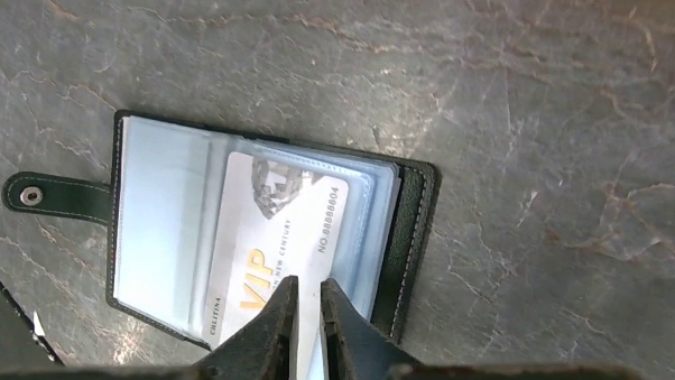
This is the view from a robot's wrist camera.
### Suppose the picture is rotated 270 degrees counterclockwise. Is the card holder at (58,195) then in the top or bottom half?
top

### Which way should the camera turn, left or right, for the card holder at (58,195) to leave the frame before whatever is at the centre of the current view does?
right

